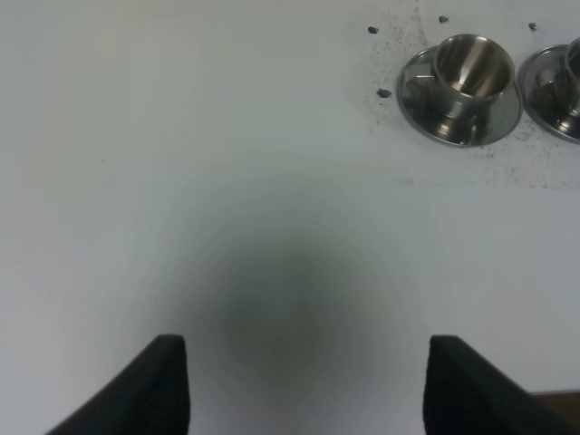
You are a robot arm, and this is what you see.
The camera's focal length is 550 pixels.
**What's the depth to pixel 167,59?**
About 42.2 cm.

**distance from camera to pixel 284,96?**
About 41.5 cm.

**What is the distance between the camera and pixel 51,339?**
About 32.0 cm.

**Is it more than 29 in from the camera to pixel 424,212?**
Nope.

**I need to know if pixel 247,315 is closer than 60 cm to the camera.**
Yep.

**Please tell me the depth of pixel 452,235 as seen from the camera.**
About 37.1 cm.

